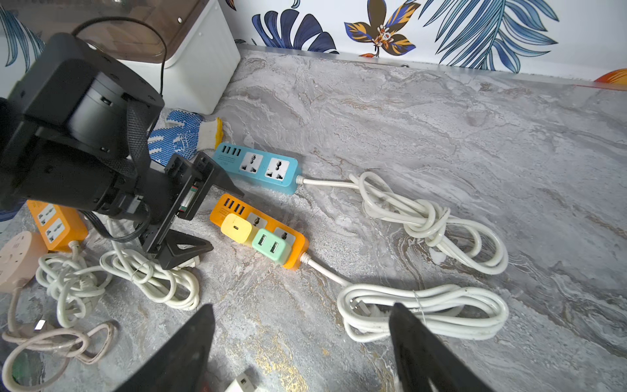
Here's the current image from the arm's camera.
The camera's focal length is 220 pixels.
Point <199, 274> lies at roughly fourteen inches from the camera.
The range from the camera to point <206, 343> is four inches.
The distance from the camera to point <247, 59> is twenty inches.
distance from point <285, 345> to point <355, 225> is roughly seven inches
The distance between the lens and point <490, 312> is ten inches.
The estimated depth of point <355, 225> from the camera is thirteen inches.
